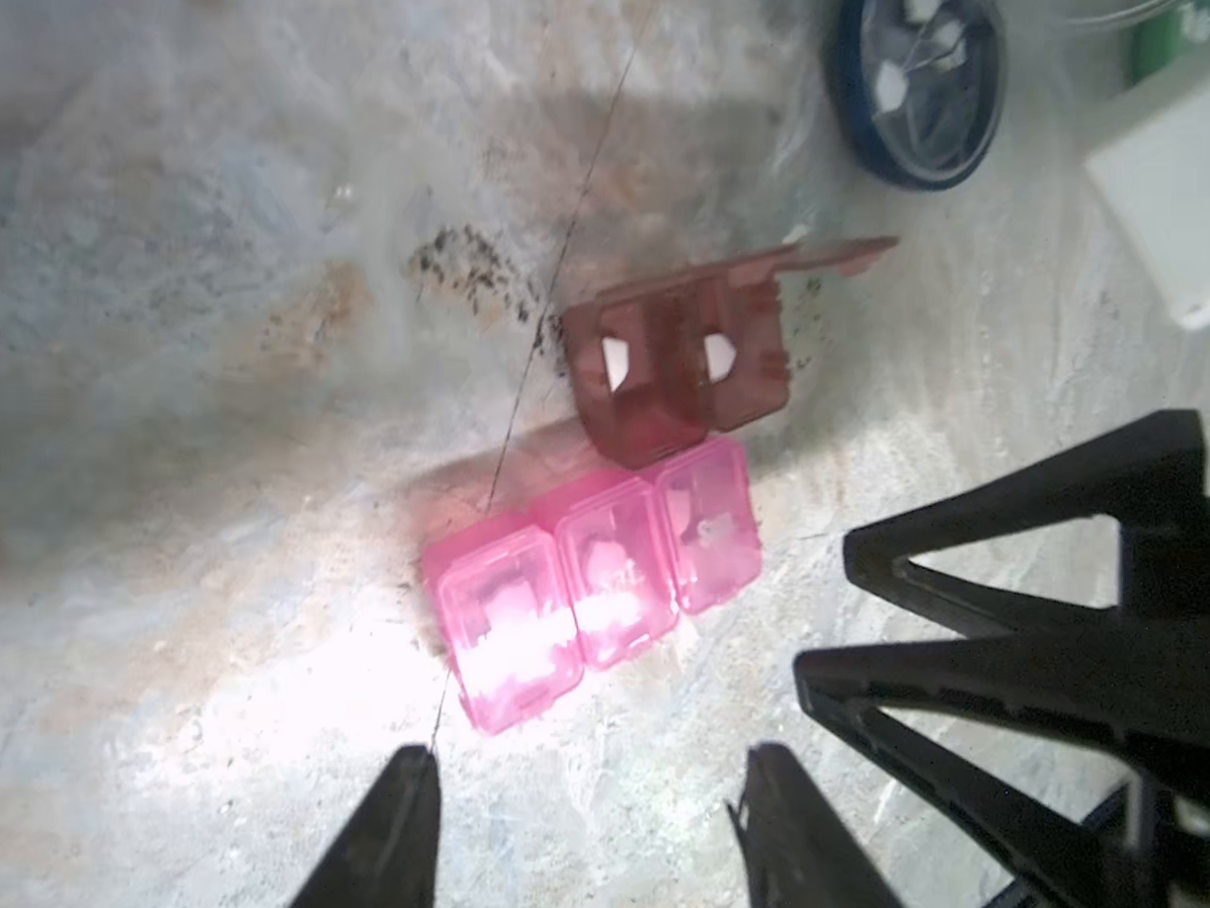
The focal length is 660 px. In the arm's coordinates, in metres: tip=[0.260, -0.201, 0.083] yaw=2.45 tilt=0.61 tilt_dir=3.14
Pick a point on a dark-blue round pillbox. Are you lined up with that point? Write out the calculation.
Dark-blue round pillbox: pixel (920, 64)
Where the gripper would land if lowered vertically: (453, 594)
Offset right in the image ~ 0.155 m
Offset up in the image ~ 0.133 m
Image right, in the arm's axes = (cos(yaw), sin(yaw)) = (cos(2.45), sin(2.45)) = (-0.770, 0.638)
Image up, in the arm's axes = (-sin(yaw), cos(yaw)) = (-0.638, -0.770)
Move = offset right * image right + offset up * image up = 0.155 * (-0.770, 0.638) + 0.133 * (-0.638, -0.770) = (-0.204, -0.004) m
New position = tip + move = (0.260, -0.201) + (-0.204, -0.004) = (0.056, -0.205) m
Distance to move = sqrt((-0.204)**2 + (-0.004)**2) = 0.204 m
Lined up (within 0.02 m)? 0.204 >= 0.02, so no
